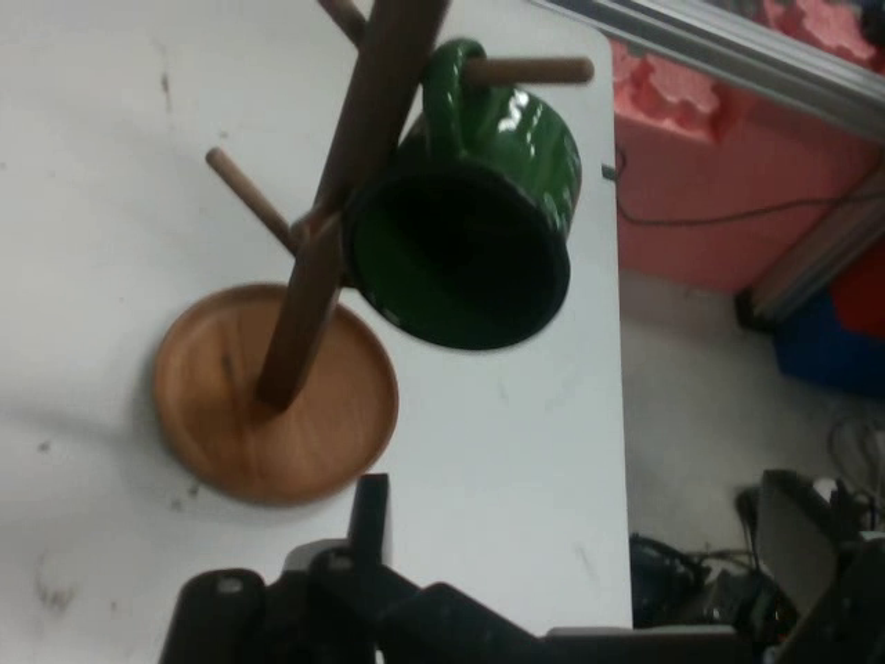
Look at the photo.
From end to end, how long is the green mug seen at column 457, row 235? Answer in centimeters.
Roughly 10.6 cm.
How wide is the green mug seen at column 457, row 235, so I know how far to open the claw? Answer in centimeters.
Roughly 7.5 cm.
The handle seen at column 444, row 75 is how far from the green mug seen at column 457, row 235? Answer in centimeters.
Roughly 10.1 cm.
